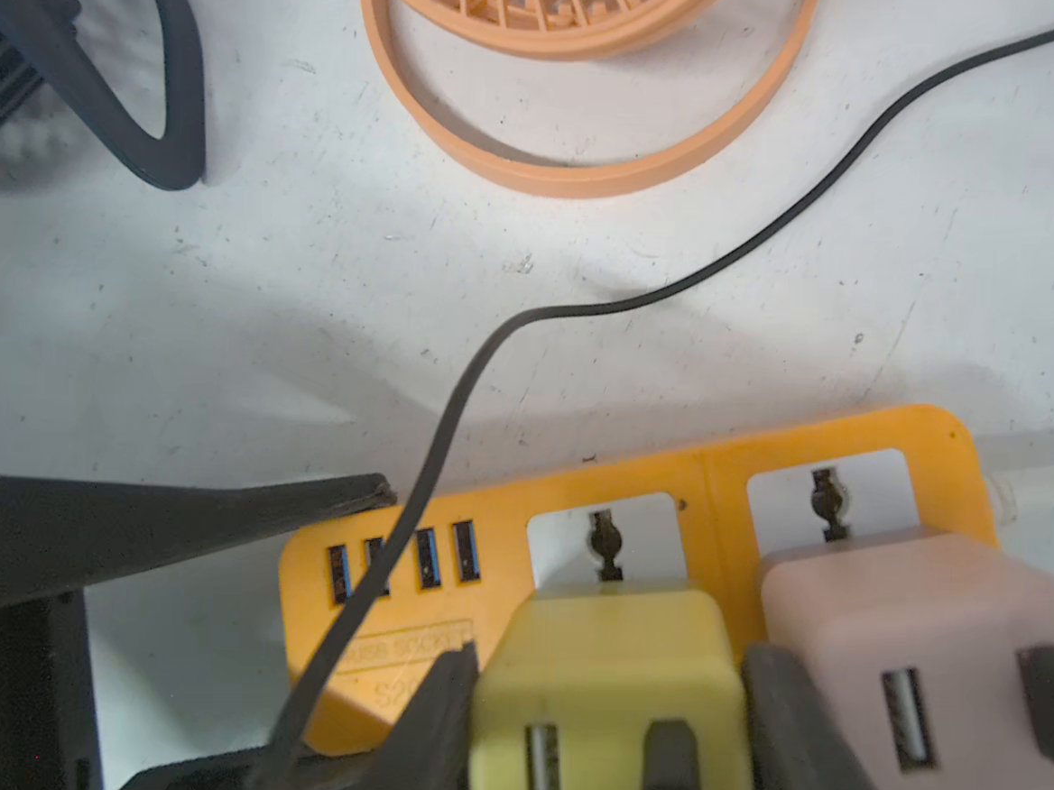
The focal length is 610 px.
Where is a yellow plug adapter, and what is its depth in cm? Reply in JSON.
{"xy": [612, 693], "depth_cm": 8.2}
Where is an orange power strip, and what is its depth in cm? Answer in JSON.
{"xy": [419, 621], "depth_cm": 14.3}
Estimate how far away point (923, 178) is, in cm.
16.8
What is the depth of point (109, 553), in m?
0.11
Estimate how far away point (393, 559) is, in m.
0.12
